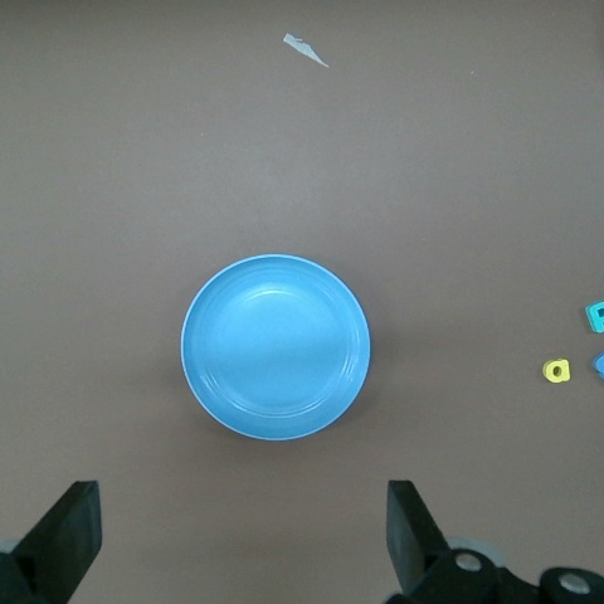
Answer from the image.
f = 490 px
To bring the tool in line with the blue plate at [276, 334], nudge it right.
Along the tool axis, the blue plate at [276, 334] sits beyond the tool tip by 36.4 cm.
